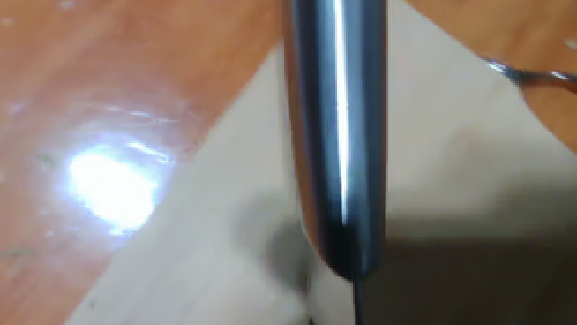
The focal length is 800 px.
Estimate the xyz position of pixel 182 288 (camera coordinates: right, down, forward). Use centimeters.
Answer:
(-3.8, 4.6, 28.6)

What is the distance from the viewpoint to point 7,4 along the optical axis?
303 mm

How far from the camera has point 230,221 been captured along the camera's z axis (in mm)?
290

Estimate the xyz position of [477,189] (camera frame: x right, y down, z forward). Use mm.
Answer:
(68, 10, 300)

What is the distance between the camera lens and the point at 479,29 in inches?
12.63

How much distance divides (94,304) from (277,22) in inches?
5.07

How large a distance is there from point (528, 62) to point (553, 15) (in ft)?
0.069

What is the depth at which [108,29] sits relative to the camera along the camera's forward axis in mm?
307

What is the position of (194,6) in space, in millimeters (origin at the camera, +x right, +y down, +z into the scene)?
(-36, -61, 311)

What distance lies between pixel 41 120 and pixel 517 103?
0.583 feet

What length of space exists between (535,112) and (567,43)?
0.097 ft

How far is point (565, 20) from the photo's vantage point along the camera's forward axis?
1.068 ft

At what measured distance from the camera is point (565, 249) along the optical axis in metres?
0.303

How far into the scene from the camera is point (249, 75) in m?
0.311

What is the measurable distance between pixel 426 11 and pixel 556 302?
11.9 cm

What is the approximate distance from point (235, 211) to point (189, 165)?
2.4cm

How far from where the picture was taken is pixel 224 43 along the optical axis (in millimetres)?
311

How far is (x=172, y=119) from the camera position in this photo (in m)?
0.306
